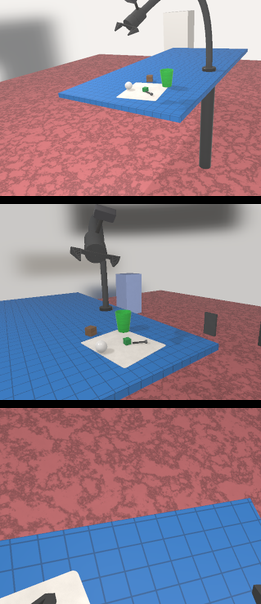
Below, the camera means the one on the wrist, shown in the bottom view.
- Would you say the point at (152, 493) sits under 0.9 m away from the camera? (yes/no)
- no
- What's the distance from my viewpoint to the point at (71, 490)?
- 1.42 m
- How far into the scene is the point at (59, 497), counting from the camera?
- 1.40 m
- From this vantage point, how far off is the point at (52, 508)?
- 1.36 m
